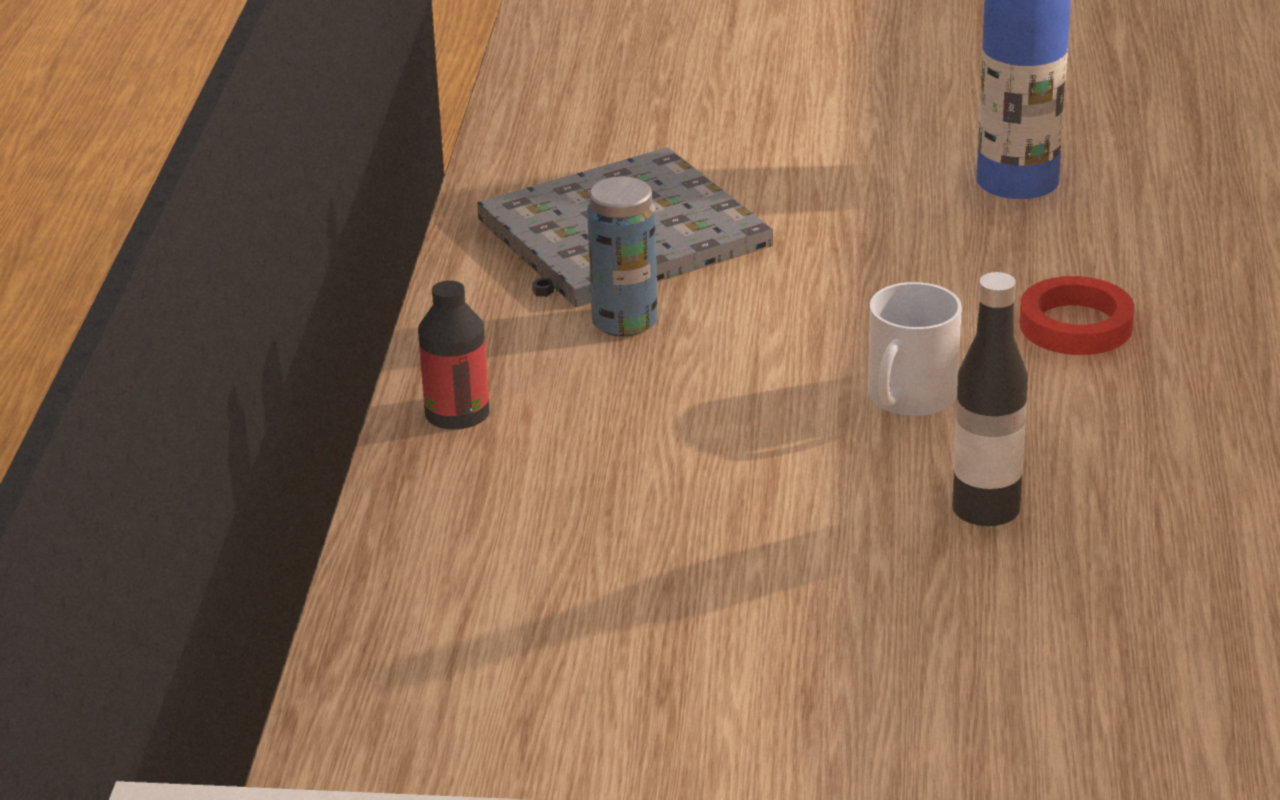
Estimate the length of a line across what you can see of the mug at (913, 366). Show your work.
True span ≈ 12.7 cm
Edge pixels: (913, 415), (915, 282)
Span in the image = √((915 - 913)² + (415 - 282)²) = 133 px
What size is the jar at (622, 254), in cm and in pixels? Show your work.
True span ≈ 15.6 cm
Edge pixels: (619, 177), (626, 336)
Span in the image = √((626 - 619)² + (336 - 177)²) = 159 px
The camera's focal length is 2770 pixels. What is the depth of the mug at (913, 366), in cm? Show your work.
Depth = focal length · true span / span in the image = 2770 · 12.7 / 133 = 264.5 cm
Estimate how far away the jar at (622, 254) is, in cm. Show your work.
Depth = focal length · true span / span in the image = 2770 · 15.6 / 159 = 271.8 cm
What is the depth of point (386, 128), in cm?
324.2
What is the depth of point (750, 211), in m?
2.868
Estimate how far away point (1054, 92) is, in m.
2.864
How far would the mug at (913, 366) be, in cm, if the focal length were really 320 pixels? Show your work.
Depth = focal length · true span / span in the image = 320 · 12.7 / 133 = 30.6 cm
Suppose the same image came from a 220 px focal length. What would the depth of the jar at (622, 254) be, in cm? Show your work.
Depth = focal length · true span / span in the image = 220 · 15.6 / 159 = 21.6 cm
